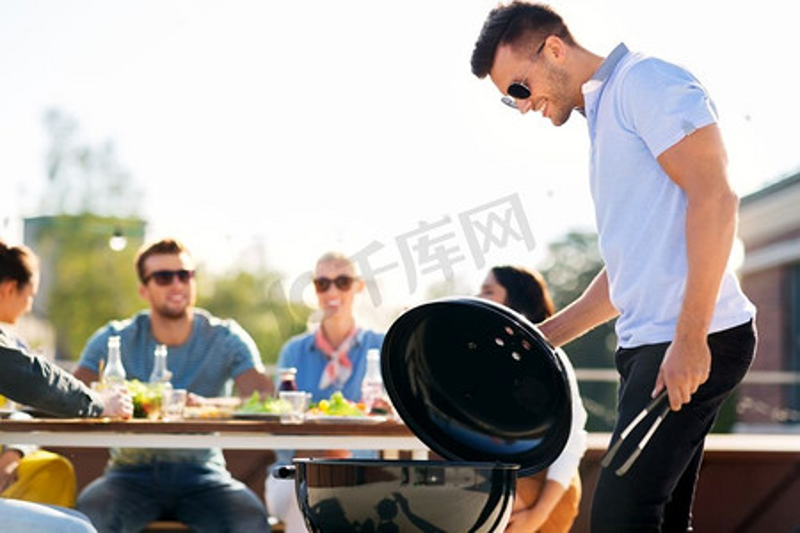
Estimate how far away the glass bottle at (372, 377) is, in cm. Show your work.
Opposite edges: (368, 350), (375, 409)
Real size ≈ 20.4 cm
Apparent size = √((375 − 368)² + (409 − 350)²) = 59 px
Focal length ≈ 1390 px
Distance from the camera = focal length × real size / apparent size = 1390 × 20.4 / 59 = 480.6 cm
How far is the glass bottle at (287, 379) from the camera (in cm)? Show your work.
Opposite edges: (287, 367), (287, 392)
Real size ≈ 8.4 cm
Apparent size = 392 − 367 = 25 px
Distance from the camera = focal length × real size / apparent size = 1390 × 8.4 / 25 = 467.0 cm
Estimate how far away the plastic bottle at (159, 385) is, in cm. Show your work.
Opposite edges: (159, 344), (159, 417)
Real size ≈ 21.9 cm
Apparent size = 417 − 344 = 73 px
Distance from the camera = focal length × real size / apparent size = 1390 × 21.9 / 73 = 417.0 cm
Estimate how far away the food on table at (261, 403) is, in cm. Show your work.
Opposite edges: (238, 406), (286, 407)
Real size ≈ 14.8 cm
Apparent size = √((286 − 238)² + (407 − 406)²) = 48 px
Distance from the camera = focal length × real size / apparent size = 1390 × 14.8 / 48 = 428.6 cm
